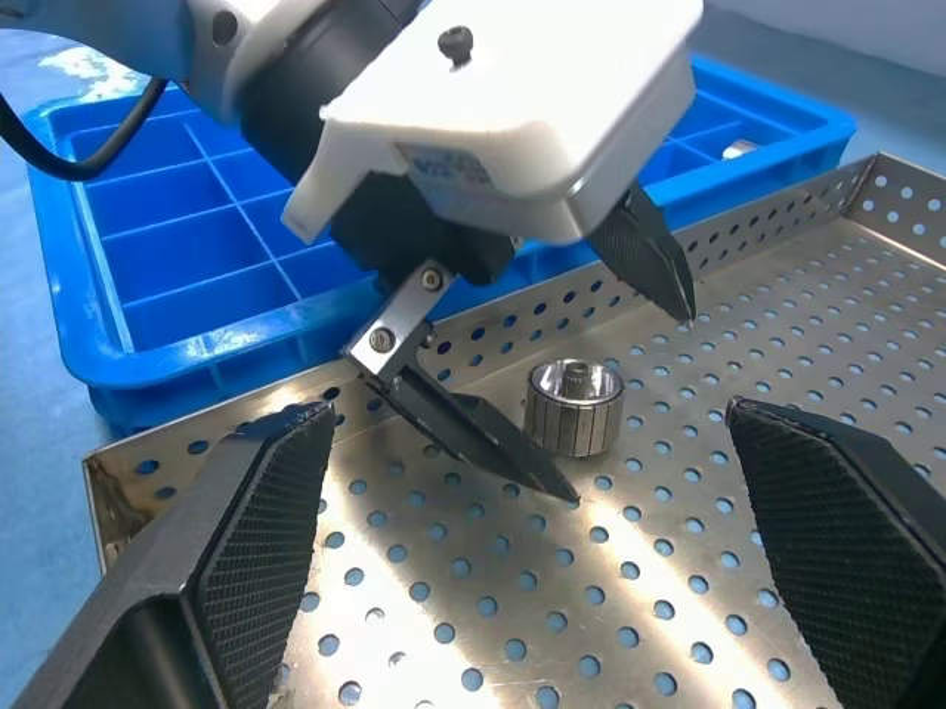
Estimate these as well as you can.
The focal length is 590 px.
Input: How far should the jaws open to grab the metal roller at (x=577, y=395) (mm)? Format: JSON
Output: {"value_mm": 34}
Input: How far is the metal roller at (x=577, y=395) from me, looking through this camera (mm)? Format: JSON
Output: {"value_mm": 213}
